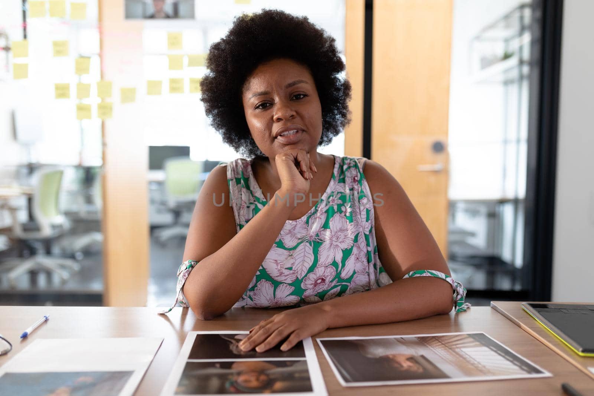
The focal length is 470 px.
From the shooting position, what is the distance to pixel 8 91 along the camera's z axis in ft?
9.30

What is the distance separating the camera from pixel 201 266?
3.51ft

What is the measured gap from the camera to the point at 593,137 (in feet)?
7.74

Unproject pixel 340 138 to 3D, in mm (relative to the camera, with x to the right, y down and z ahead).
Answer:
(243, -329, 2611)

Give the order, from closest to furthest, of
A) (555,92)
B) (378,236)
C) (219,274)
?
(219,274) → (378,236) → (555,92)

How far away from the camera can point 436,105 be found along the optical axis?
2.60 meters

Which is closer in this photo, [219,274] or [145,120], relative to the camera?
[219,274]

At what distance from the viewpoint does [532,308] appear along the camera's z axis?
1.00 metres

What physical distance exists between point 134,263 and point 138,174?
1.79ft

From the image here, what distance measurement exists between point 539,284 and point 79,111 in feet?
9.28

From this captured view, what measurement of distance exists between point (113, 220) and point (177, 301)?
6.10 feet

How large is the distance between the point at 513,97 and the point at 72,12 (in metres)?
2.55

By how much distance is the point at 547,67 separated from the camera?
2.52 m

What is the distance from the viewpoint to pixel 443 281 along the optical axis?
1055 millimetres

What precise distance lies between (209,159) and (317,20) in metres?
1.88

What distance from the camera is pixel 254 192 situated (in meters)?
1.34

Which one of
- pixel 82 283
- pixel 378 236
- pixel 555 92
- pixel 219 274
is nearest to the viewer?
pixel 219 274

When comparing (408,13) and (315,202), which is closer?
(315,202)

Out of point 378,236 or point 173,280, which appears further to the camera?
point 173,280

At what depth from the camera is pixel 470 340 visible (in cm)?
85

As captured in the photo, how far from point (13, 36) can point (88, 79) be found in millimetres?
526

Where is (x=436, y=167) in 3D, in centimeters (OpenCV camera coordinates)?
(78, -17, 263)

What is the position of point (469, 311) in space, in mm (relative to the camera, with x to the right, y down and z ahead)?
(386, 255, 1050)
